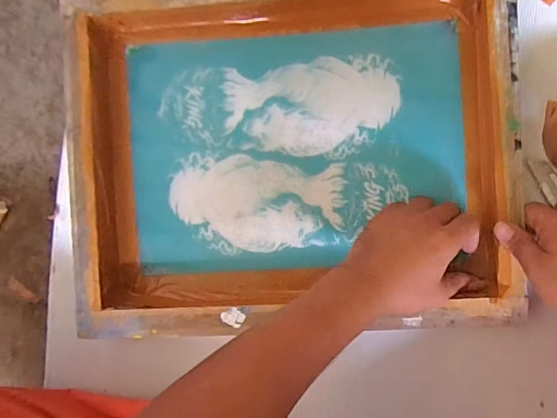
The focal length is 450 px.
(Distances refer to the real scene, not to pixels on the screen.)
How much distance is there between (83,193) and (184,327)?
169mm

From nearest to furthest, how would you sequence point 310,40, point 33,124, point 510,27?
point 510,27, point 310,40, point 33,124

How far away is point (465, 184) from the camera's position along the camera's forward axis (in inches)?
17.52

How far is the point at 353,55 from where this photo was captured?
469mm

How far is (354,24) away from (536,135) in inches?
8.66

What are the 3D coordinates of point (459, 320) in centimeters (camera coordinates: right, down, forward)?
(17.6, 10.8, 41.5)

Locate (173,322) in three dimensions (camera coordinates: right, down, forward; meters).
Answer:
(-0.102, 0.114, 0.477)

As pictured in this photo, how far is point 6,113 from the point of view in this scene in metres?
0.632

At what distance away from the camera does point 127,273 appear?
1.714 ft

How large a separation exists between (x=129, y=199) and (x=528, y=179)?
0.427m

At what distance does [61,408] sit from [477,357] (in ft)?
1.406

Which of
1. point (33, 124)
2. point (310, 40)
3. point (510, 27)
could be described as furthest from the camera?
point (33, 124)

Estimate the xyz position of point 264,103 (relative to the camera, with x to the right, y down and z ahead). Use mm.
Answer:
(-11, -113, 492)

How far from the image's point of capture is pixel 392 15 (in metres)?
0.456

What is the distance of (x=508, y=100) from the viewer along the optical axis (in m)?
0.401

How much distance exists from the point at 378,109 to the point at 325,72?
0.225 ft

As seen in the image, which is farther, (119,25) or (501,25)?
(119,25)

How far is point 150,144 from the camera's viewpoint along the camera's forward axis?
51.7cm

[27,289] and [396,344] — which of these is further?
[27,289]

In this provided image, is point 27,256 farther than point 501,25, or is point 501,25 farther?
point 27,256

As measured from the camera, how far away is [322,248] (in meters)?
0.480

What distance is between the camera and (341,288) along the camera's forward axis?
36.6 cm

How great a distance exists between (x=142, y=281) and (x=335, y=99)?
11.31 inches
